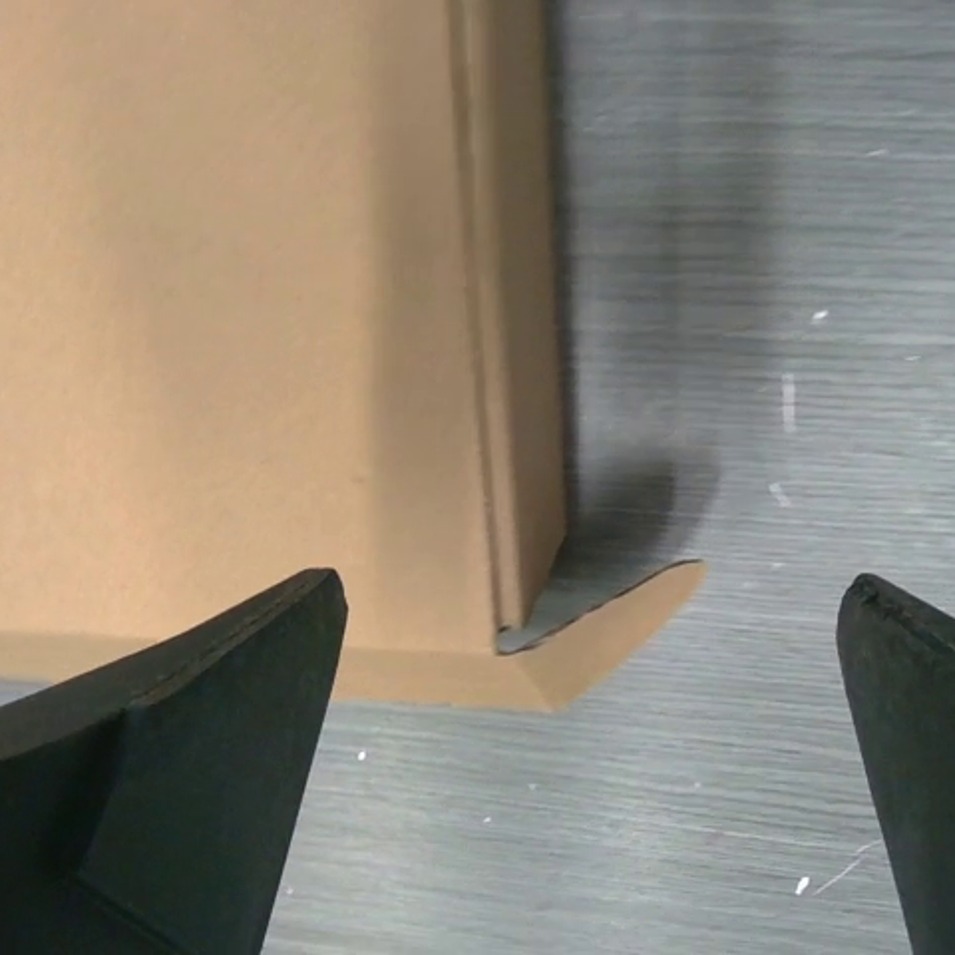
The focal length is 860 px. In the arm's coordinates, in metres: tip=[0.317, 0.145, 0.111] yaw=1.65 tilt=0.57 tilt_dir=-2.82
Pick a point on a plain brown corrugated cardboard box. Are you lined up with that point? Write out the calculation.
Plain brown corrugated cardboard box: pixel (162, 337)
Spot straight below the gripper: (641, 440)
Error right in the image ≈ -0.098 m
Error up in the image ≈ 0.037 m
Image right, in the arm's axes = (cos(yaw), sin(yaw)) = (cos(1.65), sin(1.65)) = (-0.079, 0.997)
Image up, in the arm's axes = (-sin(yaw), cos(yaw)) = (-0.997, -0.079)
Move = error right × image right + error up × image up = -0.098 × (-0.079, 0.997) + 0.037 × (-0.997, -0.079) = (-0.029, -0.101) m
Goal = tip + move = (0.317, 0.145) + (-0.029, -0.101) = (0.288, 0.044) m
Length of the move = √((-0.029)² + (-0.101)²) = 0.105 m
Lined up (within 0.02 m)? 0.105 ≥ 0.02, so no
